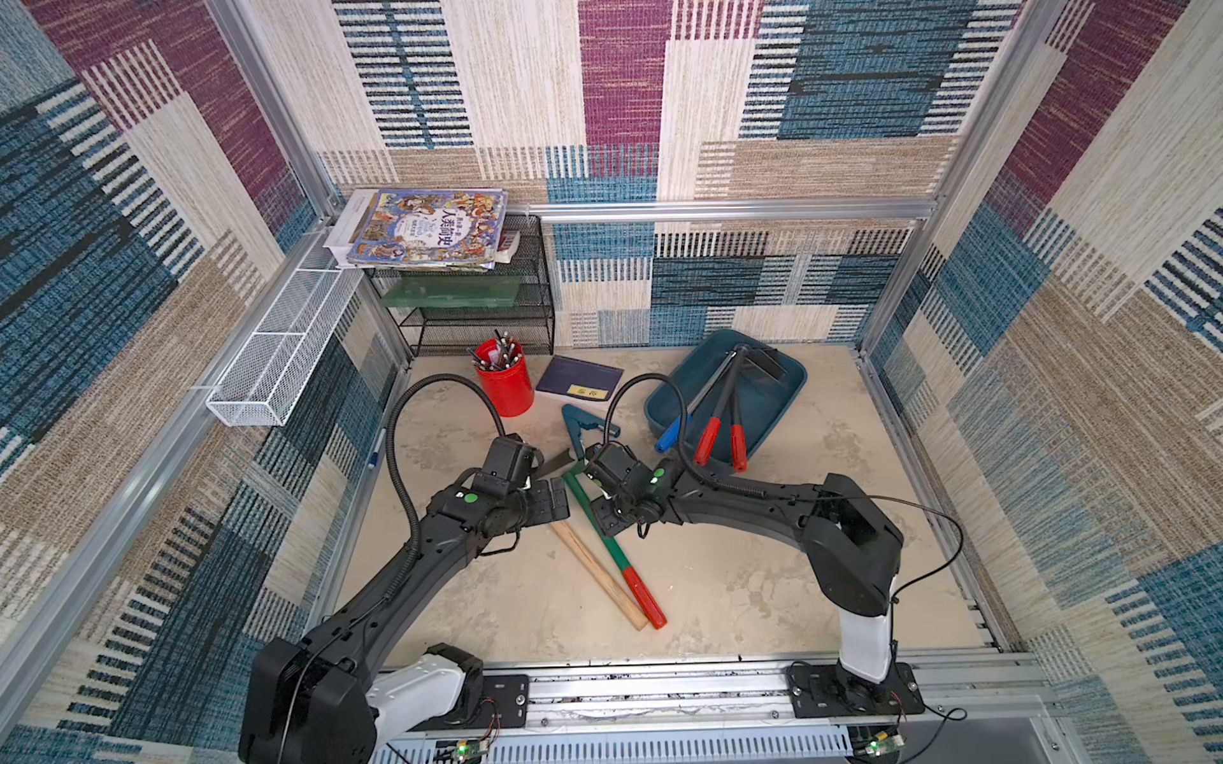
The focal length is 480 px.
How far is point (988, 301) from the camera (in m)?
0.861
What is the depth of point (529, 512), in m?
0.720
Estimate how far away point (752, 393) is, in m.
1.138
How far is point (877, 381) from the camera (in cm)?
122.6
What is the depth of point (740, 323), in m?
1.234
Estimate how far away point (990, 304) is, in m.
0.858
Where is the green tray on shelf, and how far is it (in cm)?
(509, 288), 103.7 cm
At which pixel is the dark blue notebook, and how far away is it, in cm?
(569, 382), 115.8 cm
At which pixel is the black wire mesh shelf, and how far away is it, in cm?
(533, 304), 97.7 cm
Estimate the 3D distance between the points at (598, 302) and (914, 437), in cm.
78.8
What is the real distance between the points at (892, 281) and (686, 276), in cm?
46.8
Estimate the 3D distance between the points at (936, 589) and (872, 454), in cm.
28.5
